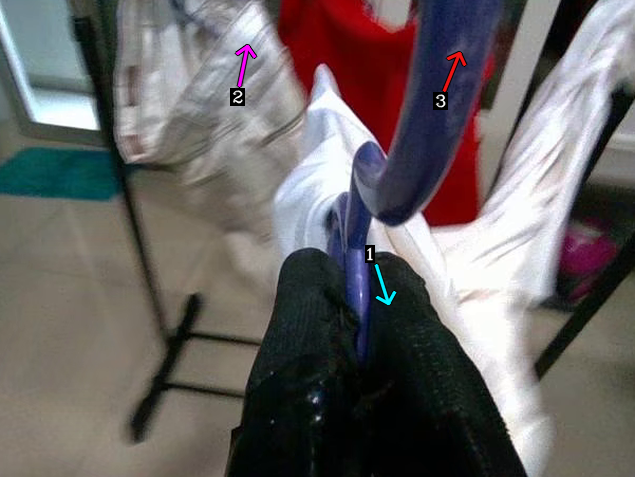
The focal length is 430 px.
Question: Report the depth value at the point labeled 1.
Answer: 7.3 cm.

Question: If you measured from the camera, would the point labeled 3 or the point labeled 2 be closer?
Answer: The point labeled 3.

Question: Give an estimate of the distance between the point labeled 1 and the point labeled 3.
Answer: 4.0 cm.

